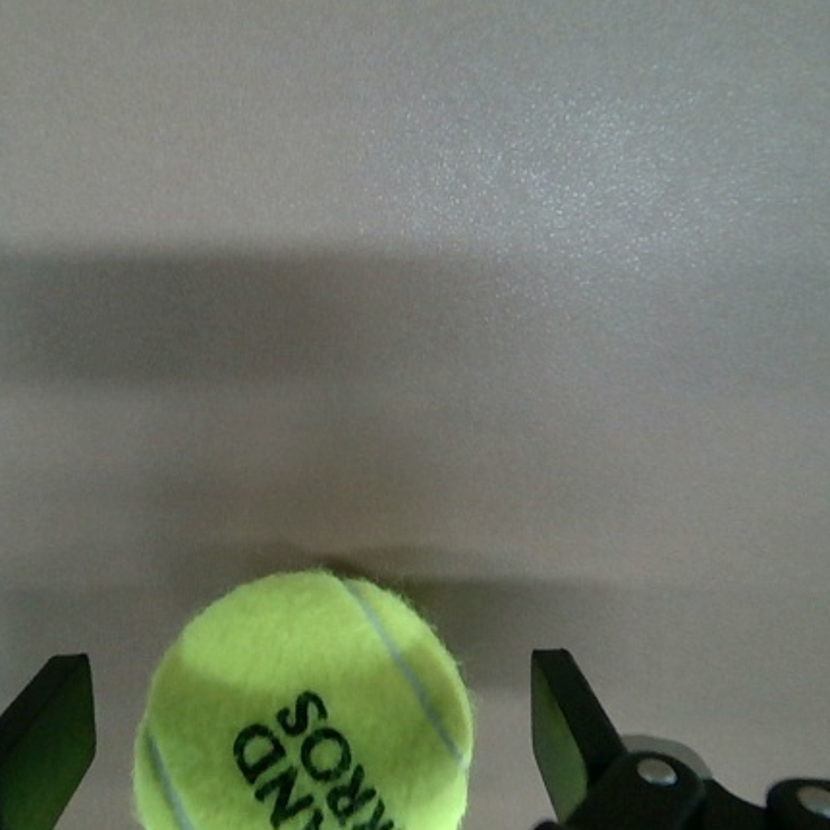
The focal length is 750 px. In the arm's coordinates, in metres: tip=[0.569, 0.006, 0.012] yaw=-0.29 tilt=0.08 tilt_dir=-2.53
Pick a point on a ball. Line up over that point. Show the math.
Ball: at (304, 717)
Going straight down, the gripper lands at: (312, 666)
Gap right in the image ≈ 0.002 m
Gap up in the image ≈ 0.010 m (measured parallel to the ground, though from here the point appears below the landing spot)
Image right, in the arm's axes = (cos(yaw), sin(yaw)) = (cos(-0.29), sin(-0.29)) = (0.958, -0.286)
Image up, in the arm's axes = (-sin(yaw), cos(yaw)) = (0.286, 0.958)
Move = gap right × image right + gap up × image up = 0.002 × (0.958, -0.286) + 0.010 × (0.286, 0.958) = (0.005, 0.009) m
New position = tip + move = (0.569, 0.006) + (0.005, 0.009) = (0.574, 0.015) m
Length of the move = √(0.005² + 0.009²) = 0.010 m
Already lined up (within 0.02 m)? 0.010 < 0.02, so yes
